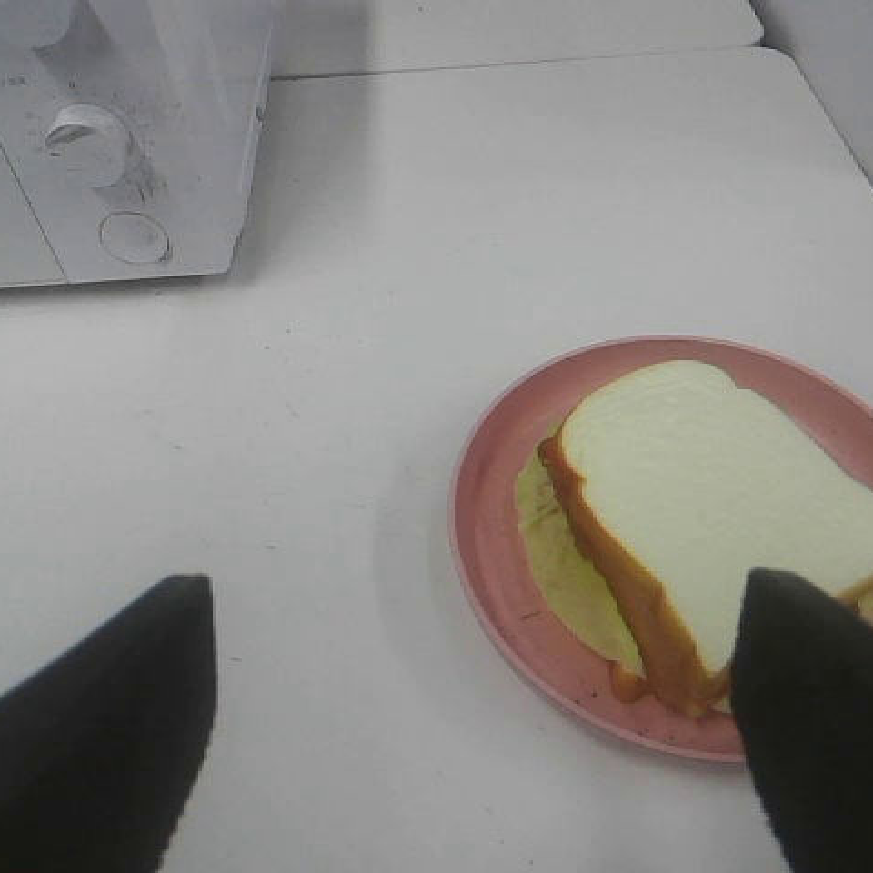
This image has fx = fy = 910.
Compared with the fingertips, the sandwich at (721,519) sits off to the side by 0.10m to the right.
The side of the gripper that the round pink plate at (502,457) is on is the right.
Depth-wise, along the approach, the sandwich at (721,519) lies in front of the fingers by 0.21m.
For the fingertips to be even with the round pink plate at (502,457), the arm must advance 0.29m.
